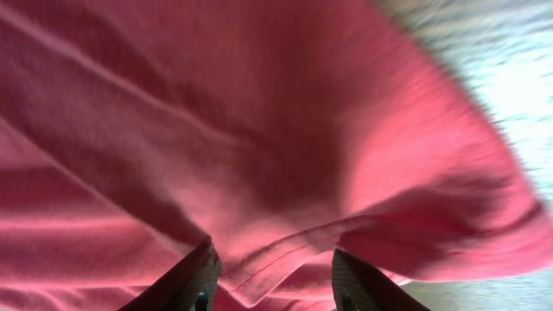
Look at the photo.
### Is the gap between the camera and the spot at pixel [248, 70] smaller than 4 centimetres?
Nope

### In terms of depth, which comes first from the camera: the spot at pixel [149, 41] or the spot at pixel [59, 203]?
The spot at pixel [149, 41]

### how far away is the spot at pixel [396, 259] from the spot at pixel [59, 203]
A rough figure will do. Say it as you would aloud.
Twelve centimetres

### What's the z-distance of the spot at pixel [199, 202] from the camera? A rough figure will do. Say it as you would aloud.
Nine centimetres

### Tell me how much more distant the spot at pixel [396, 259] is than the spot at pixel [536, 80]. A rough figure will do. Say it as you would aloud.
Four centimetres

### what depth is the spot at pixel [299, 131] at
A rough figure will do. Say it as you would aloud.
Seven centimetres

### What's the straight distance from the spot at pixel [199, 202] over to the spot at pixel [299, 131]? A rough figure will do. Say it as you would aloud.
Four centimetres

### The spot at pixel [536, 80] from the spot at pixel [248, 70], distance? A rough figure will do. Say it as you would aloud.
Six centimetres

